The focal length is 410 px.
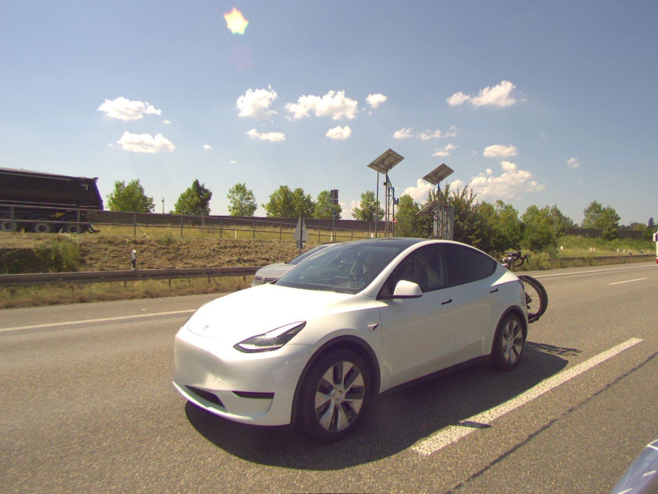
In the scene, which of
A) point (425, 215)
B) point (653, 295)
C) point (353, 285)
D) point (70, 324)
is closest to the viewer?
point (353, 285)

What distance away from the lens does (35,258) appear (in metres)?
12.9

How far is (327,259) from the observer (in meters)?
5.13

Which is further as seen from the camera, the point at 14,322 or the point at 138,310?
the point at 138,310

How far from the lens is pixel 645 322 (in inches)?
319

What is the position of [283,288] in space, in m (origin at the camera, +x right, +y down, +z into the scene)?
(-0.49, 0.43, 4.36)

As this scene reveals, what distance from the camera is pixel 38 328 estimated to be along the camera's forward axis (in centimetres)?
750

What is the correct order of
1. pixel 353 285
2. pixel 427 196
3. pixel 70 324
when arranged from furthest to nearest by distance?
pixel 427 196, pixel 70 324, pixel 353 285

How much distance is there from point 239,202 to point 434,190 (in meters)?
51.1

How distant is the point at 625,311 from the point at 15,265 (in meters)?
16.8

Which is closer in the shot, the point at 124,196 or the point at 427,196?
the point at 427,196

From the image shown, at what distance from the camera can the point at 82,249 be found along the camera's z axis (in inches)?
572

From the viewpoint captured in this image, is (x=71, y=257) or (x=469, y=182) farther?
(x=469, y=182)

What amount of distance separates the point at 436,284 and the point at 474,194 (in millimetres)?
29243

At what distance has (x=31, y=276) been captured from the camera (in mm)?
10578

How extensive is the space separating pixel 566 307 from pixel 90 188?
21933 millimetres

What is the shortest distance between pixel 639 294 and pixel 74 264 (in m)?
18.3

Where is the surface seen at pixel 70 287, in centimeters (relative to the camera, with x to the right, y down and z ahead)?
(-711, 106, 1128)

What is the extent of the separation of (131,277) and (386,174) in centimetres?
1462

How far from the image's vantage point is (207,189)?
42089mm

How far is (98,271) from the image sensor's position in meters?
14.0

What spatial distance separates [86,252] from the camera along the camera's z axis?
47.6 feet

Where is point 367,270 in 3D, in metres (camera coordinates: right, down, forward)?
(0.55, 0.32, 5.76)
